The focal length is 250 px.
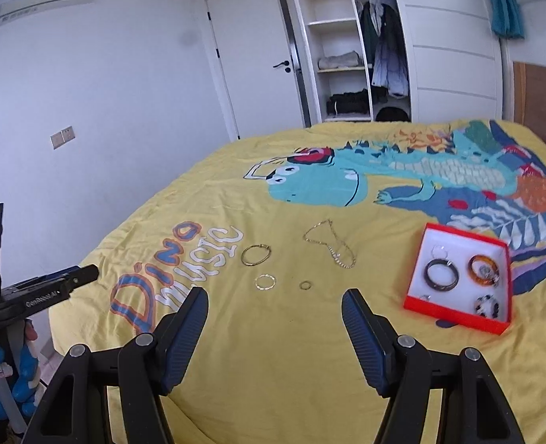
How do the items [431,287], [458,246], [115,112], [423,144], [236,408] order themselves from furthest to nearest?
1. [115,112]
2. [423,144]
3. [458,246]
4. [431,287]
5. [236,408]

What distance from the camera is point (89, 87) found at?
3.599 ft

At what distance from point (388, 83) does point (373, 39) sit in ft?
1.152

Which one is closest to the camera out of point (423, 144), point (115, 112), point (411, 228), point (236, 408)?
point (236, 408)

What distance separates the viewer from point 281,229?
1.982ft

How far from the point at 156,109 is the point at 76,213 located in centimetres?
102.9

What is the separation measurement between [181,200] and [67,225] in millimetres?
942

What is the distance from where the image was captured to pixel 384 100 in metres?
1.494

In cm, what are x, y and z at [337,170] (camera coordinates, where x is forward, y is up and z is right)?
(81.3, 17.8, 22.1)

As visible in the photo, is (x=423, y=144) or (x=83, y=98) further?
(x=83, y=98)

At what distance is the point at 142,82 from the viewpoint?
4.907 ft

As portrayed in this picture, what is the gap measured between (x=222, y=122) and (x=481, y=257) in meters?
2.594

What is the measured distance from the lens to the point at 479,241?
0.381 metres

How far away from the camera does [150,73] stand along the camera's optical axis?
5.043 feet

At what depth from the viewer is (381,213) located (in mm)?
567

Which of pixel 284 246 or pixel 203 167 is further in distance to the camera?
pixel 203 167

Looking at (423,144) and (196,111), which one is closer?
(423,144)

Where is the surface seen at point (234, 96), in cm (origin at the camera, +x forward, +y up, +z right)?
(229.9, 131.1, -39.7)

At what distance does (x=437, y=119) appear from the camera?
1.269 m

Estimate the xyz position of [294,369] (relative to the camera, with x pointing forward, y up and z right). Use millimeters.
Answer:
(313, -216, 31)

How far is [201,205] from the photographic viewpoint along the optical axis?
0.799 meters

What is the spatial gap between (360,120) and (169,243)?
1.522m

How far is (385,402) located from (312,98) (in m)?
2.208
